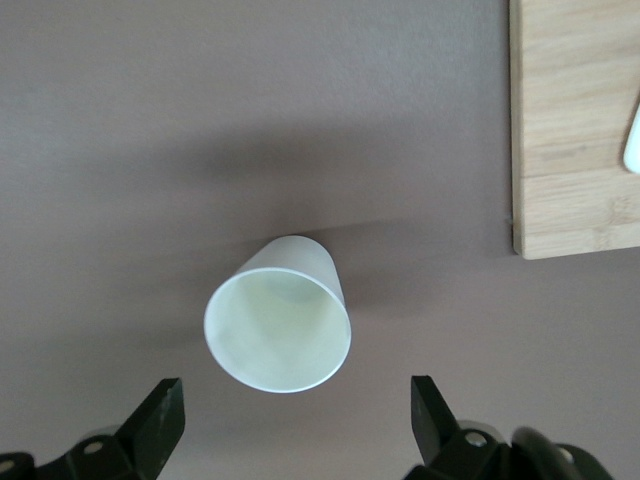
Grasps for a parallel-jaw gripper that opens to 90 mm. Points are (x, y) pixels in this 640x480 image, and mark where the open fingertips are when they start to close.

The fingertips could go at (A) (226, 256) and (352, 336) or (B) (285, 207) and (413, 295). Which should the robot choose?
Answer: A

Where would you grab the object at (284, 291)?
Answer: [[210, 285], [358, 326]]

